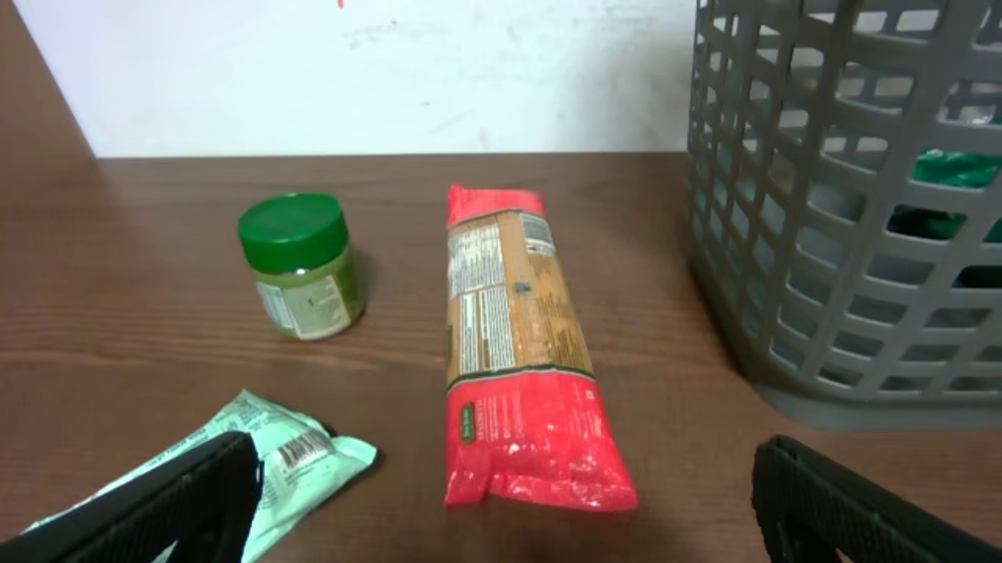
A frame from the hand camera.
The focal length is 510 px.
Input: From end to end, how long is the green-lidded jar near (293, 227)?
Output: close to 4.0 in
Input: How broad is the green-lidded jar near (293, 227)?
Output: Close to 2.4 in.
Input: I'd like the distance from the camera to the pale green pouch near (310, 460).
Output: Somewhere near 9.5 in.
Input: What's the distance to the green-lidded jar near (293, 227) from the camera position?
Output: Depth: 12.5 in.
